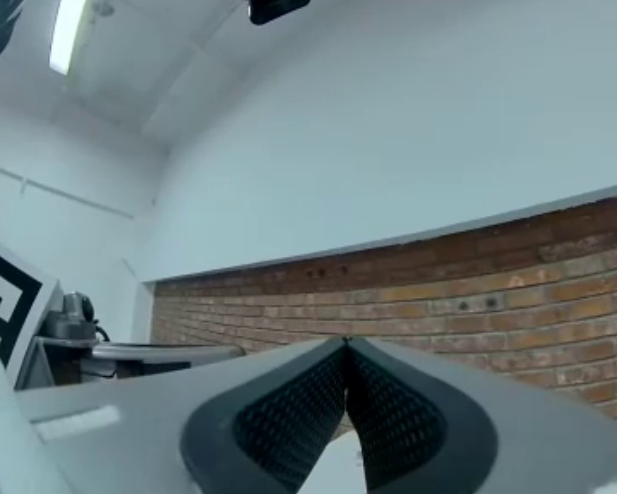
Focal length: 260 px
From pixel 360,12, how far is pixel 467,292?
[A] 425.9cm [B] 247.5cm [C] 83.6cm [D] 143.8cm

[D]

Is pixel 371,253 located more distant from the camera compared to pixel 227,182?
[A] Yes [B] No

[B]

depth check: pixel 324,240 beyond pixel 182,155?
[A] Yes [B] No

[B]

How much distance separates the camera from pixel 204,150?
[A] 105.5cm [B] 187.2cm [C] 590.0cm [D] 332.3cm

[B]

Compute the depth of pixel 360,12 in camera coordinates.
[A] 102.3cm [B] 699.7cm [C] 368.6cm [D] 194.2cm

[A]

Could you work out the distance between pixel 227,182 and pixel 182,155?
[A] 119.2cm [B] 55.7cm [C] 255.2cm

[A]

